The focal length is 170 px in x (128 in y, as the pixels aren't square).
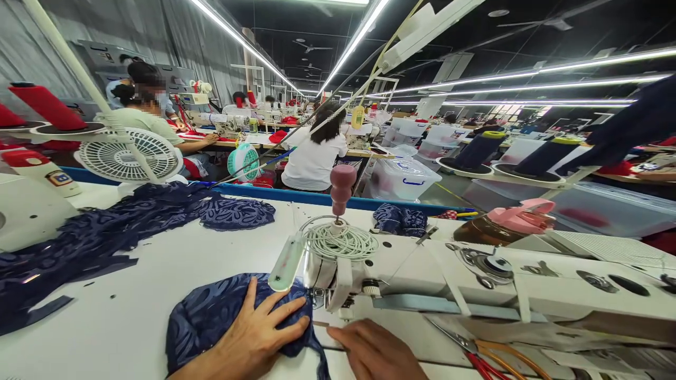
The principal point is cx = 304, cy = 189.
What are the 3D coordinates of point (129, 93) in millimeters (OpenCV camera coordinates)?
(-1015, -742, 965)

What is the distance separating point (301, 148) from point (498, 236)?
91.8 centimetres

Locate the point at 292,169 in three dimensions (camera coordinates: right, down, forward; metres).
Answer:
(-0.072, -0.174, 1.083)

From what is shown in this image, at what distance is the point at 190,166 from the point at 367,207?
1370 millimetres

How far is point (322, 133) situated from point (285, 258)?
894mm

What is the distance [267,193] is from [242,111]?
1.212 metres

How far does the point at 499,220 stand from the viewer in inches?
15.96

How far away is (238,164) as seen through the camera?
1030mm

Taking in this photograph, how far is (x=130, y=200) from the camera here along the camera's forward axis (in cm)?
48.1

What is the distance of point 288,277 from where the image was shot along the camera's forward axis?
0.183 meters

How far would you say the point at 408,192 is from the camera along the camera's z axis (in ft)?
4.735

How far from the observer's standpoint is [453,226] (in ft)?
2.076

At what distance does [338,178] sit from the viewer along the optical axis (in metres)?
0.123

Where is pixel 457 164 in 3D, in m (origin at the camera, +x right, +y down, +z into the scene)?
(0.396, -0.083, 0.428)

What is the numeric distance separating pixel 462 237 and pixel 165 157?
38.29 inches

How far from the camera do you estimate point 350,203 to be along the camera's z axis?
0.664 meters

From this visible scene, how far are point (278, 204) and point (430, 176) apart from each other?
1.352 metres

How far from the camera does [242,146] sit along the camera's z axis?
108.4 cm
